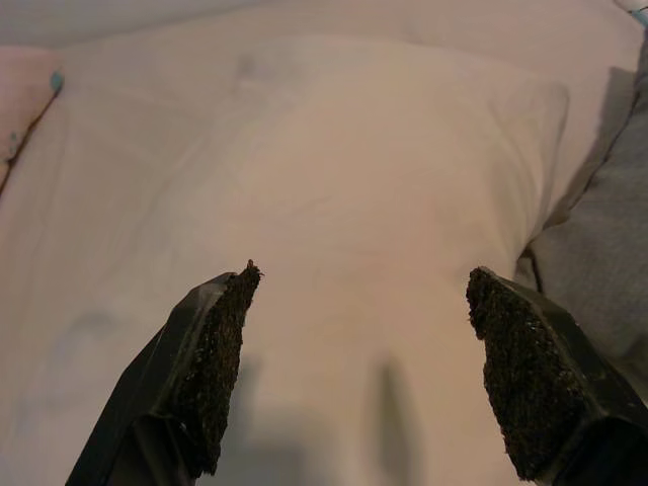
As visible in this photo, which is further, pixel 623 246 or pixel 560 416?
pixel 623 246

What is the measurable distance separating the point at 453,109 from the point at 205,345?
0.319 metres

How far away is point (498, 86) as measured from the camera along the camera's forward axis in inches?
15.11

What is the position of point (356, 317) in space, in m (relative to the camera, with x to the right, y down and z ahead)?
(0.017, 0.044, 0.225)

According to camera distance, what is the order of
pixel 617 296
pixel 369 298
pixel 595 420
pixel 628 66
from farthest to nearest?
pixel 628 66 → pixel 617 296 → pixel 369 298 → pixel 595 420

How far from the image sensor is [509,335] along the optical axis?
91 millimetres

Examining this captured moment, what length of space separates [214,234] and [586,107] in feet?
1.637

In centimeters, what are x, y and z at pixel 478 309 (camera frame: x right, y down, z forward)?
(4.1, 1.9, 11.1)

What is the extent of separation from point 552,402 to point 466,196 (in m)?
0.230

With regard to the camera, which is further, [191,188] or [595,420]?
[191,188]

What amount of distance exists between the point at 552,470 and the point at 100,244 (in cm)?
55.4

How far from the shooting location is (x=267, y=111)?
330mm

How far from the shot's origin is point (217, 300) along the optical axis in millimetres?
88

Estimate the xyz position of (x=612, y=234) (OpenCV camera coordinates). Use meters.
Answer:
(0.232, -0.003, 0.333)

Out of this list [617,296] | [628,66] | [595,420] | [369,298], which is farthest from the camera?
[628,66]

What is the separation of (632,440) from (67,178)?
704mm

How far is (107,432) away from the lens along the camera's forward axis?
0.209 feet

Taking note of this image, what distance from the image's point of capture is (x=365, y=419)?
20.6 cm

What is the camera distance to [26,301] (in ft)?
1.597

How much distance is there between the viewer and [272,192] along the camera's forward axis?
273 mm

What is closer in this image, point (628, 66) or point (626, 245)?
point (626, 245)

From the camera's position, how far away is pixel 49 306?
0.477m

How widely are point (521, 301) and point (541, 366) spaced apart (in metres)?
0.015
